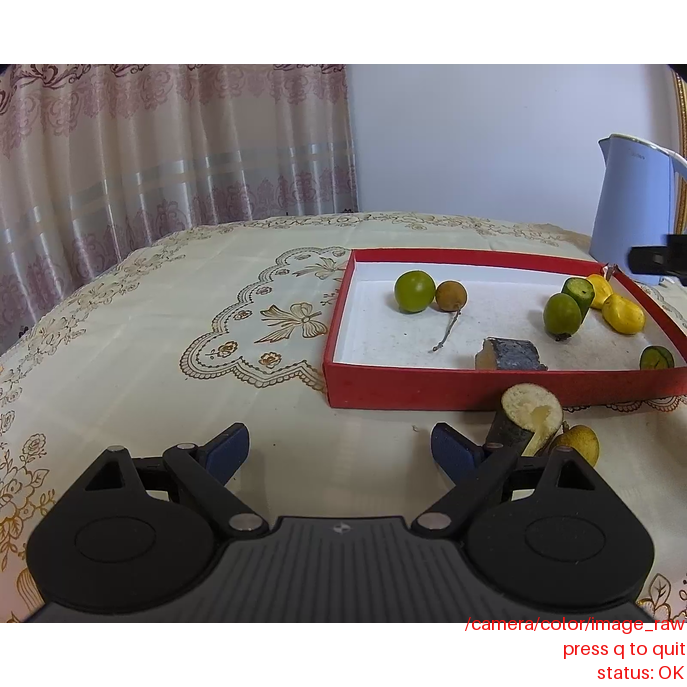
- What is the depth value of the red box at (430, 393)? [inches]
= 6.6
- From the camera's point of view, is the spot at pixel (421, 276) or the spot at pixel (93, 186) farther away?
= spot at pixel (93, 186)
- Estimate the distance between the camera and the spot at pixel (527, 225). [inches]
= 21.0
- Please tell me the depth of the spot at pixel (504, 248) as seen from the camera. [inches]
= 16.1
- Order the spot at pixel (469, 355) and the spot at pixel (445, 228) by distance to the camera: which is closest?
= spot at pixel (469, 355)
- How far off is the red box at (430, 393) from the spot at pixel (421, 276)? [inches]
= 4.8
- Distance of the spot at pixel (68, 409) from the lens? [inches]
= 7.5
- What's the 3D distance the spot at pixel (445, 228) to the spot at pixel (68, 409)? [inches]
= 22.0
